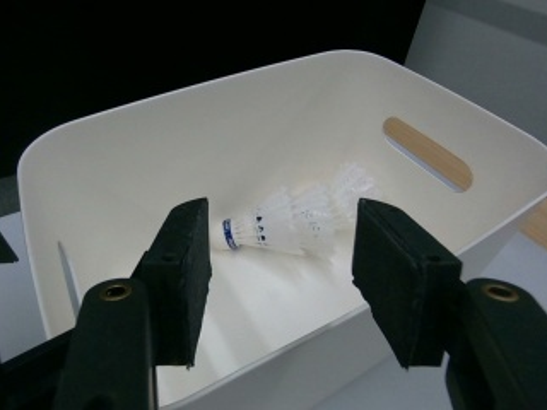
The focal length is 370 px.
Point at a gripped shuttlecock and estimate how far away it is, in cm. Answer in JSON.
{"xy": [293, 224], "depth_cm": 30.3}
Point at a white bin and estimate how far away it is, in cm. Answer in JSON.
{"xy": [255, 132], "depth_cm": 29.9}
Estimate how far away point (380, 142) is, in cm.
31.4
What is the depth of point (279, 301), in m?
0.294
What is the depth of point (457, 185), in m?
0.412
